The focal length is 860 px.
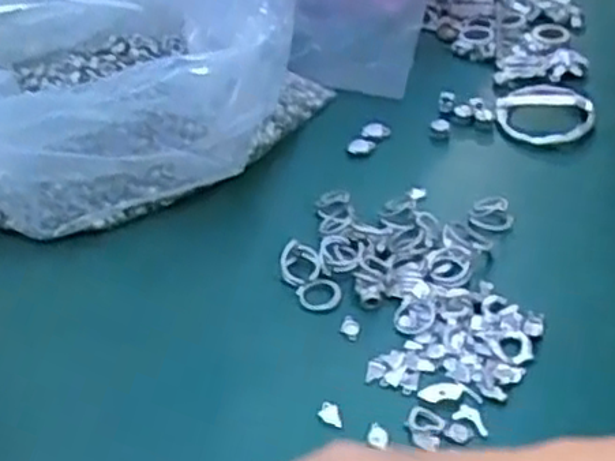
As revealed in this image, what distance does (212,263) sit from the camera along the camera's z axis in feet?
1.508

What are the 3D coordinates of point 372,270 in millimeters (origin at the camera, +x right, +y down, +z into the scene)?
(33, 20, 433)

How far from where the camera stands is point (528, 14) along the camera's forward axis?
0.640 metres

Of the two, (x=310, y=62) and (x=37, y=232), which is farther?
(x=310, y=62)

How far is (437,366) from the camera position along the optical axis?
1.286 feet

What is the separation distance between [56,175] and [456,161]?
232 millimetres

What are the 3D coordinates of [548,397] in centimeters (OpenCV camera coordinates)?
(10.5, 7.3, 37.7)

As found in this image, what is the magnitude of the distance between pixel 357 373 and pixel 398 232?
94 millimetres

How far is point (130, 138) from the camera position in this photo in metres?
0.485

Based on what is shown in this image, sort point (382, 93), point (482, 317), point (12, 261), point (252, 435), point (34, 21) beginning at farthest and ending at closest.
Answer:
point (382, 93), point (34, 21), point (12, 261), point (482, 317), point (252, 435)

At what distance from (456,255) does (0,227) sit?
252mm

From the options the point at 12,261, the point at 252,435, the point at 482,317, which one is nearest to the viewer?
the point at 252,435

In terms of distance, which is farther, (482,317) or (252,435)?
(482,317)

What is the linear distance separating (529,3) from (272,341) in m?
0.371

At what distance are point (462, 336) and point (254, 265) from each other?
0.118 metres

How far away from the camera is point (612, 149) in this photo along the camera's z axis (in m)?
0.516

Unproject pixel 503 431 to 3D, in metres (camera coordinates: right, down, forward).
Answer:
(0.083, 0.085, 0.364)

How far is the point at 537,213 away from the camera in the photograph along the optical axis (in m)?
0.473

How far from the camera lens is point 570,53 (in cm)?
57.7

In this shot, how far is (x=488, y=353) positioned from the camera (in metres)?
0.394

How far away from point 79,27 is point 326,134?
165 millimetres

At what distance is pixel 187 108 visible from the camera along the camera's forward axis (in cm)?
48.8
